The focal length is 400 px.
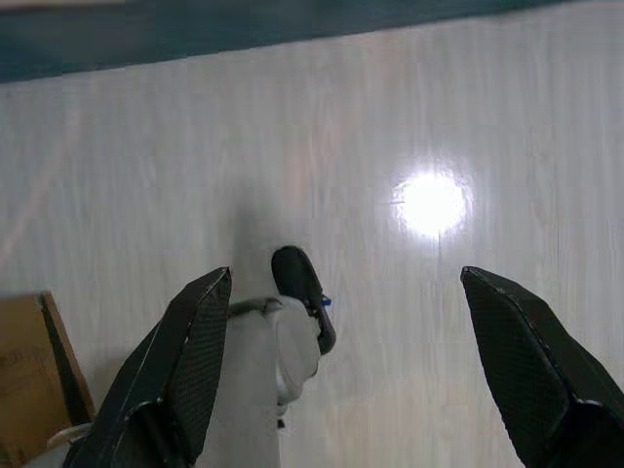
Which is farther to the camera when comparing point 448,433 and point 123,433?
point 448,433

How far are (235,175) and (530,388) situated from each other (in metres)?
0.61

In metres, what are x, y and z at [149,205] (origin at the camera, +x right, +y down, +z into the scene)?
(-0.276, -0.038, 0.672)

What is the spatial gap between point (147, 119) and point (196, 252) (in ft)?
0.79

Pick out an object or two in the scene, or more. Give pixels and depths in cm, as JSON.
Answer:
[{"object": "cardboard box", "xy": [29, 370], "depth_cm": 63.3}]

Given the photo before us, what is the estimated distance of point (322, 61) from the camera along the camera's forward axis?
2.118ft

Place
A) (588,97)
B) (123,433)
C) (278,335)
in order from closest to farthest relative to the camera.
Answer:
(123,433) → (278,335) → (588,97)

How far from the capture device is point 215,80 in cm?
65.7

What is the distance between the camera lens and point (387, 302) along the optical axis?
66.3 cm

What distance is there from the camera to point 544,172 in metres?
0.65

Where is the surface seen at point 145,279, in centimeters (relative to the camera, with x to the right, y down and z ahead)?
(-28.4, 8.9, 67.5)

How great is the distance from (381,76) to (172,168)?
0.38 meters

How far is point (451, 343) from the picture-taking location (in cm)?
66.8

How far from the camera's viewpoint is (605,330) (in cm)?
65.5

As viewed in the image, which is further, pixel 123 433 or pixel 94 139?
pixel 94 139

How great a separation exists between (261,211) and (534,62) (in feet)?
1.65

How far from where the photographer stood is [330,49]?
64.5cm

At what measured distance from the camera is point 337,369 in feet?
2.19
